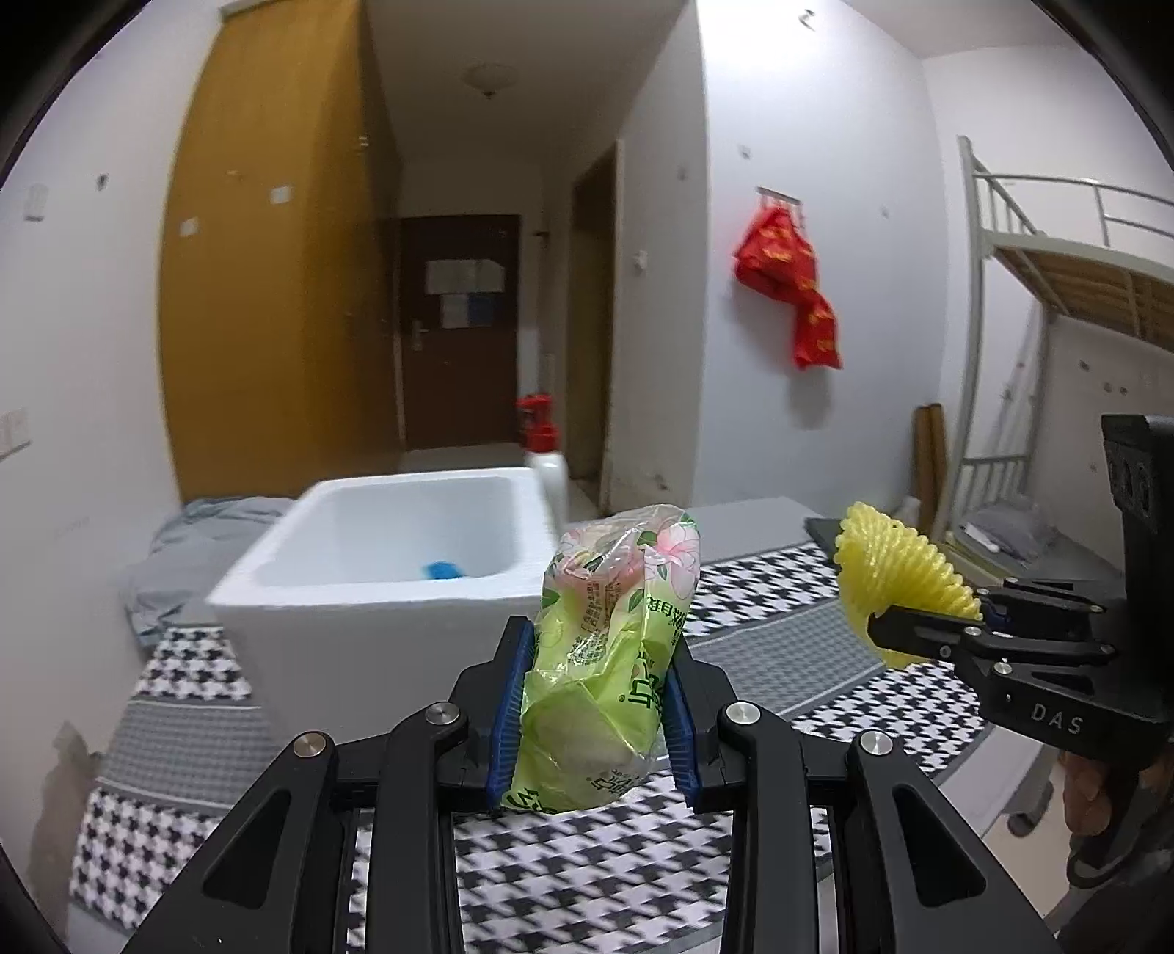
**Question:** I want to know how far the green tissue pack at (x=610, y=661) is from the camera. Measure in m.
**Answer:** Approx. 0.091 meters

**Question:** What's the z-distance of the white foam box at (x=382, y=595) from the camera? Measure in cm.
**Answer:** Approx. 16.9 centimeters

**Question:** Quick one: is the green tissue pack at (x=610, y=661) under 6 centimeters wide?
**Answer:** Yes

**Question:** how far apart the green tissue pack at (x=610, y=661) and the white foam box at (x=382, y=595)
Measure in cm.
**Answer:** Approx. 11.9 centimeters

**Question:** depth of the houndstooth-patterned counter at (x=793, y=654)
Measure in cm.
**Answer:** Approx. 37.2 centimeters

